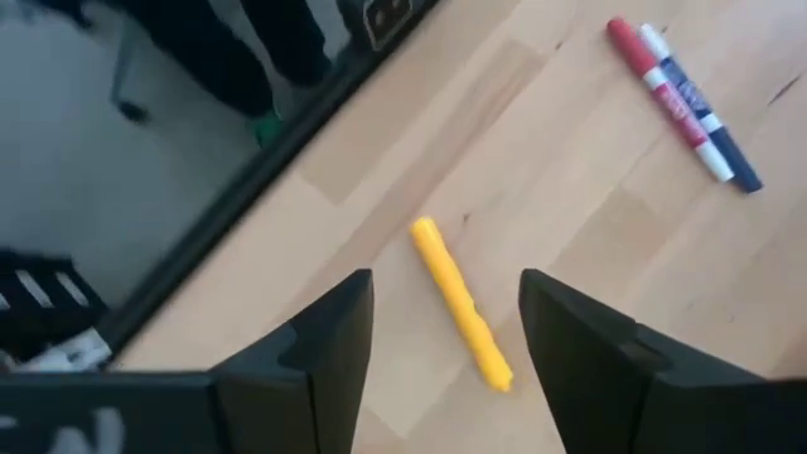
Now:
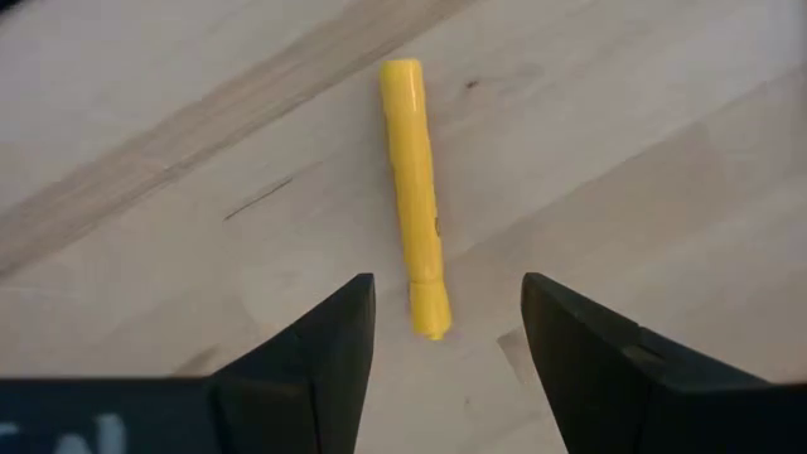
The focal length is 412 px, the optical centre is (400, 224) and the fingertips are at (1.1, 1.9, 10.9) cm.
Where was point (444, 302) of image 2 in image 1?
[501, 359]
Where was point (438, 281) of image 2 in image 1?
[491, 346]
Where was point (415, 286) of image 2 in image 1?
[477, 355]
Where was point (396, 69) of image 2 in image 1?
[417, 225]
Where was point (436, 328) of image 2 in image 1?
[503, 380]
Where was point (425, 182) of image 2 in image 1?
[458, 284]
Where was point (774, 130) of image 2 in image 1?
[668, 176]
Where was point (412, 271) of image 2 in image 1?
[472, 345]
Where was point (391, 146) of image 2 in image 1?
[430, 269]
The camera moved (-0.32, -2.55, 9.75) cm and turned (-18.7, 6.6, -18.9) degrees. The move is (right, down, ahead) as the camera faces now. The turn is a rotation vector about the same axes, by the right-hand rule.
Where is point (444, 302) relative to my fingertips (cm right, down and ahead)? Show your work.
Same point in image 1: (501, 359)
Lens distortion: small
Without the rotation = (501, 359) rotated by (18.7, -6.6, 18.9) degrees = (424, 237)
Shift in y = 237 - 302 = -65 px
Pixels from centre = 237 - 224 = 13 px
Depth = (focal length × move down - pixels from centre × move ahead) / shift = (412 × (-2.55) - 13 × 9.75) / (-65) = (-1050.6 - 126.75) / (-65) = -1177.35 / (-65) = 18.1 cm
Right of the camera = (x - centre x) × depth / focal length = (444 - 400) × 18.1 / 412 = 1.9 cm
Down from the camera = (y - centre y) × depth / focal length = (302 - 224) × 18.1 / 412 = 3.4 cm
From the fingertips = (right, down, depth) - fingertips = (1.9, 3.4, 18.1) - (1.1, 1.9, 10.9) = (0.8, 1.5, 7.2) cm
If I closed now, would that point be between the fingertips? no
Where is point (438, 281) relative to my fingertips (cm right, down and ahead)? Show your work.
Same point in image 1: (491, 346)
Lens distortion: small
Without the rotation = (491, 346) rotated by (18.7, -6.6, 18.9) degrees = (419, 223)
Shift in y = 223 - 281 = -58 px
Pixels from centre = 223 - 224 = -1 px
Depth = (focal length × move down - pixels from centre × move ahead) / shift = (412 × (-2.55) - (-1) × 9.75) / (-58) = (-1050.6 - (-9.75)) / (-58) = -1040.85 / (-58) = 17.9 cm
Right of the camera = (x - centre x) × depth / focal length = (438 - 400) × 17.9 / 412 = 1.7 cm
Down from the camera = (y - centre y) × depth / focal length = (281 - 224) × 17.9 / 412 = 2.5 cm
From the fingertips = (right, down, depth) - fingertips = (1.7, 2.5, 17.9) - (1.1, 1.9, 10.9) = (0.6, 0.6, 7.0) cm
If I closed now, would that point be between the fingertips? no
